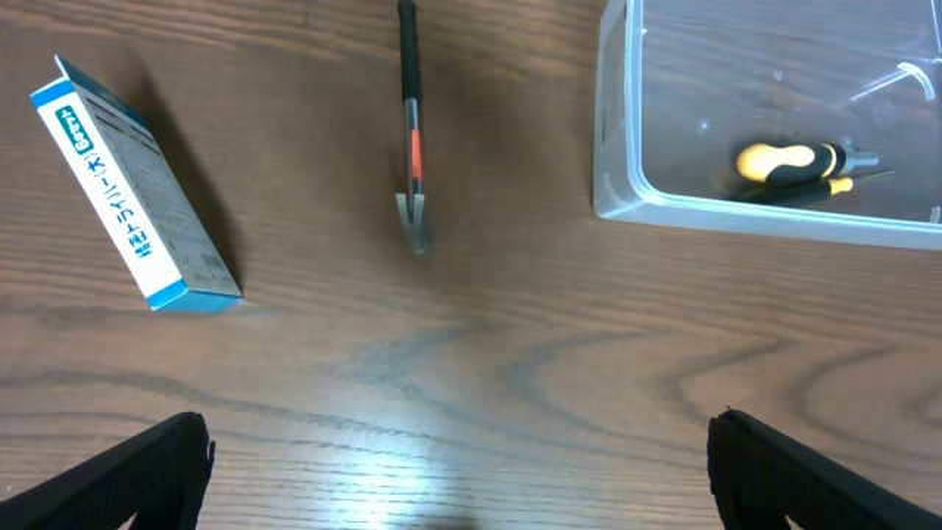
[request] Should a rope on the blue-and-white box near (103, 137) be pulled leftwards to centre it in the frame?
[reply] no
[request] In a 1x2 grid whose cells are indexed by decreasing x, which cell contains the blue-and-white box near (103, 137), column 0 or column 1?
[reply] column 1
